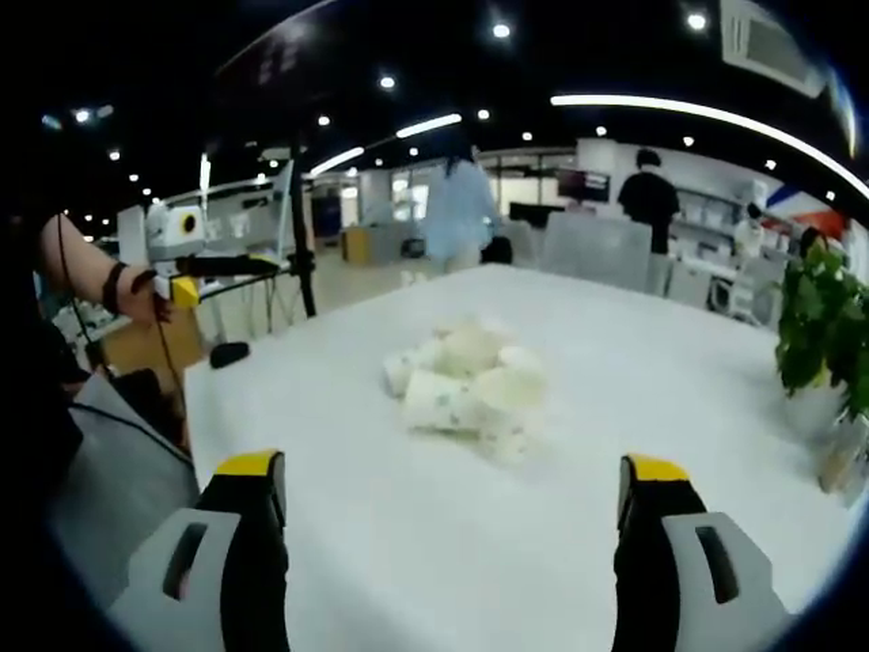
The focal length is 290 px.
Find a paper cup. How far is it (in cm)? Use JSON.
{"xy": [439, 401], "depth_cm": 29.8}
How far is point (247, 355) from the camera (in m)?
0.49
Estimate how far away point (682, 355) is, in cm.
45.8
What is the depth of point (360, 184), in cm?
521.5
